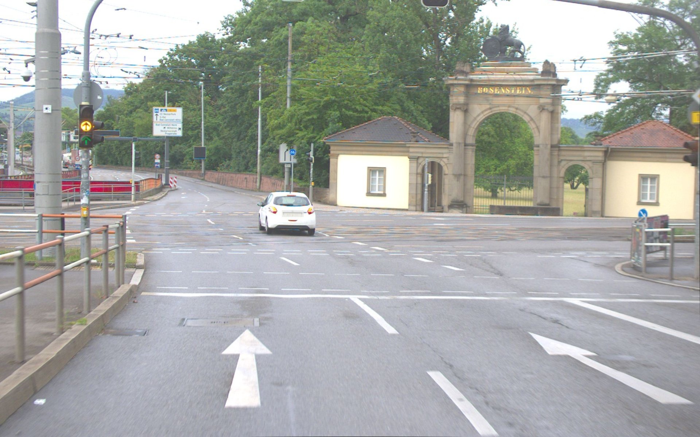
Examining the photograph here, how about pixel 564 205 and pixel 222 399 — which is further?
pixel 564 205

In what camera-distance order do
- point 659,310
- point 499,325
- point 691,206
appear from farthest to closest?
point 691,206
point 659,310
point 499,325

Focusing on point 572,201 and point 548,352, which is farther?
point 572,201

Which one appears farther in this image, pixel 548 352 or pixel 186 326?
pixel 186 326

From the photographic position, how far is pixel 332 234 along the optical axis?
45.9m

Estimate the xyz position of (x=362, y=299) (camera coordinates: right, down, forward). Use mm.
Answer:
(228, 1329, 19605)

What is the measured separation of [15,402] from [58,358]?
2.26m

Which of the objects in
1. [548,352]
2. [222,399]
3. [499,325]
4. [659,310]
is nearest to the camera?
[222,399]

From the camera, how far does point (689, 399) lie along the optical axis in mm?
10162

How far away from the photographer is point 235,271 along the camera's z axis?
84.6 ft

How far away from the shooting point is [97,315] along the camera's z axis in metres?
14.5

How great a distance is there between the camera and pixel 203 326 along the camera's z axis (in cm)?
1514

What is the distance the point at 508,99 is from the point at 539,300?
52955 millimetres

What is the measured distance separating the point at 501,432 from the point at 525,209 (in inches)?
2202

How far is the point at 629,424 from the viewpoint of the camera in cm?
887

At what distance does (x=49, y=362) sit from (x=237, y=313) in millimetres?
6121

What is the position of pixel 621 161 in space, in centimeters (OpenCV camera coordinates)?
(1585, -301, 7240)

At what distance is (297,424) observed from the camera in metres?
8.95

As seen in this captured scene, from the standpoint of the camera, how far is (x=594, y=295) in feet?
70.5

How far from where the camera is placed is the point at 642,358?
42.2ft

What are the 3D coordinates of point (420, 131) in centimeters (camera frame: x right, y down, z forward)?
(453, -509, 7713)

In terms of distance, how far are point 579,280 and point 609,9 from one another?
18.8 ft

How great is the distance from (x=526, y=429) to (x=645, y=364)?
4.14 m
